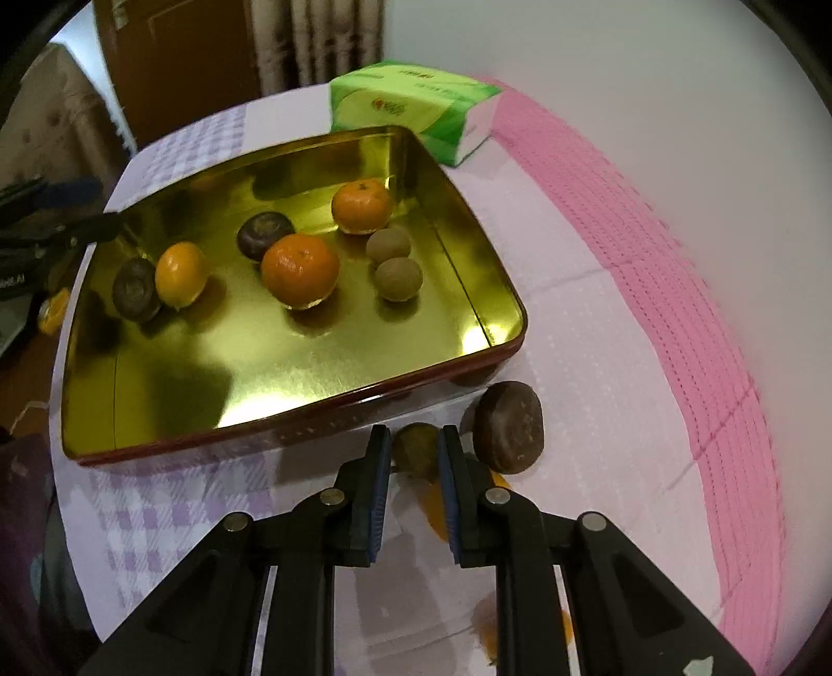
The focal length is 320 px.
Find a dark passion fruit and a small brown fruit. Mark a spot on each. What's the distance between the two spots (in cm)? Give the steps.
Dark passion fruit: pixel (510, 427), depth: about 12.5 cm
Small brown fruit: pixel (415, 449), depth: about 12.7 cm
Difference across the image: about 4.0 cm
Depth difference = 12.7 - 12.5 = 0.2 cm
Total distance = sqrt(difference across the image^2 + depth difference^2) = sqrt(4.0^2 + 0.2^2) = 4.0 cm
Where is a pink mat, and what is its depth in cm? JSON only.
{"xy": [650, 250], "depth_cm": 22.1}
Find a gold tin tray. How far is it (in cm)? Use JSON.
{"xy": [458, 359], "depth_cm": 11.4}
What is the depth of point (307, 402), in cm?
15.0
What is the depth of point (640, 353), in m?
0.177
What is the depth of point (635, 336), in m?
0.182
